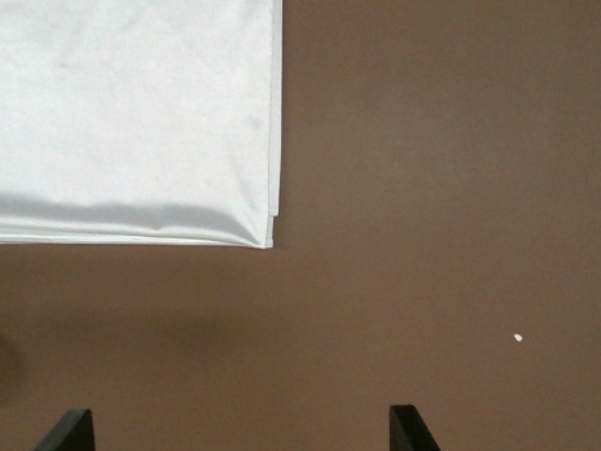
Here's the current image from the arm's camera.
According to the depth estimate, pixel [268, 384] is 0.611 meters from the camera.
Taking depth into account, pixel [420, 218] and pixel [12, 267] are 0.503 meters apart.
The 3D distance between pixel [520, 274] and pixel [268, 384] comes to 0.330 meters.
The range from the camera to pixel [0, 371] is 0.609 meters.
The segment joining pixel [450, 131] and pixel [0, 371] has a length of 0.627 meters.
